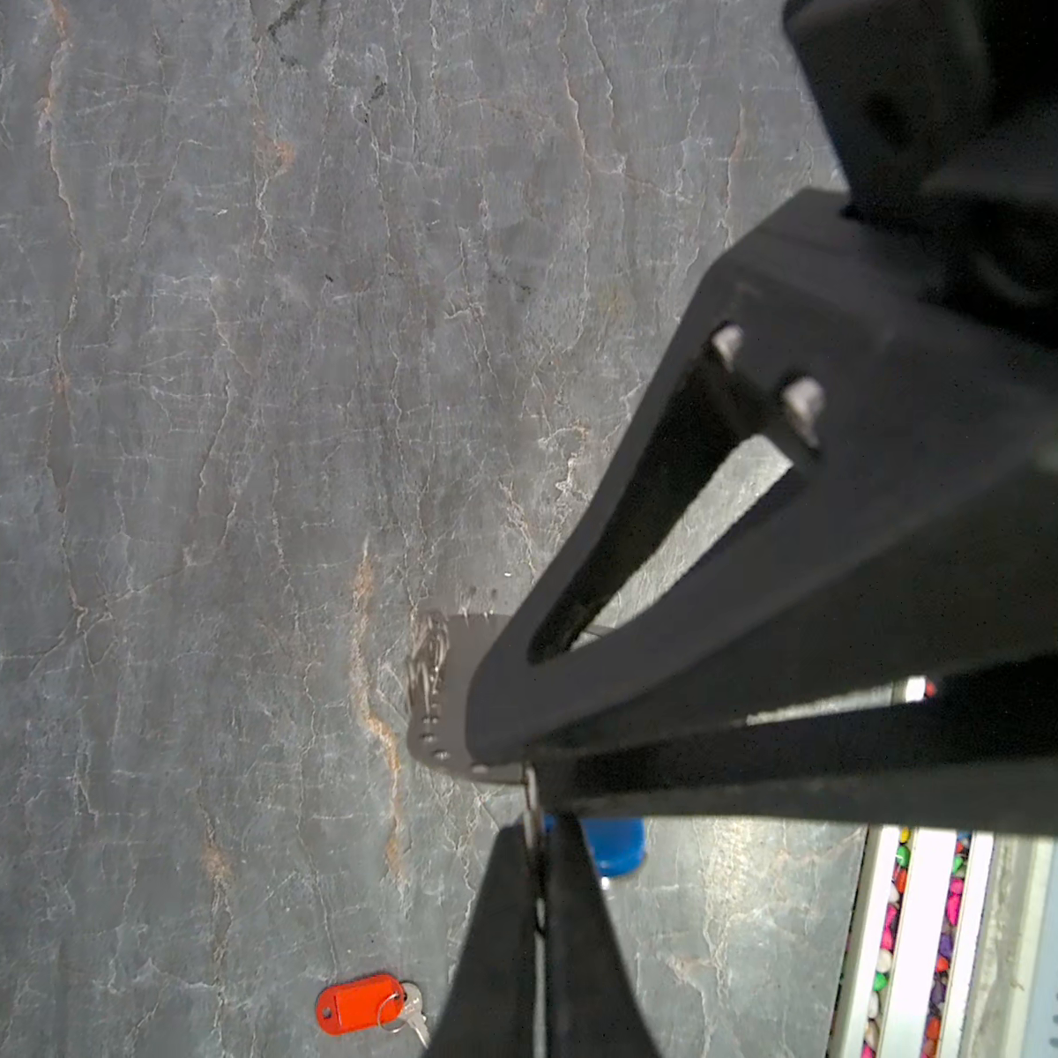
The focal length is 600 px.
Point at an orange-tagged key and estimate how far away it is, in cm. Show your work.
Location: (361, 1004)
Edge pixels: (317, 1014), (404, 993)
Apparent size = sqrt((404 - 317)**2 + (1014 - 993)**2) = 89 px
Physical size ~ 5.0 cm
Distance from the camera = focal length * physical size / apparent size = 600 * 5.0 / 89 = 33.7 cm
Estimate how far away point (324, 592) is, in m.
0.335
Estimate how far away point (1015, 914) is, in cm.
31.4
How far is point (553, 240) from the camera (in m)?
0.341
